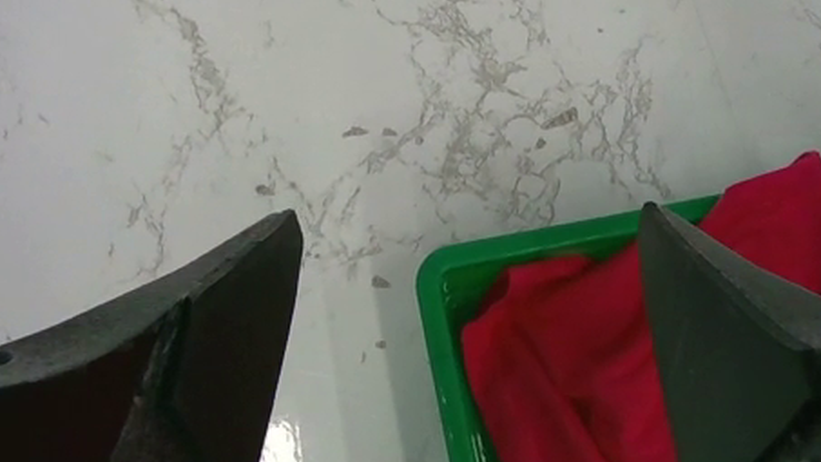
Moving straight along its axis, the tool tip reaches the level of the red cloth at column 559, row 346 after 7.0 centimeters.
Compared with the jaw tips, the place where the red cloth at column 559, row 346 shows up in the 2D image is lower.
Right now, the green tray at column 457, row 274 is 20.4 centimeters from the gripper tips.
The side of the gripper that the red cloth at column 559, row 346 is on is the right.
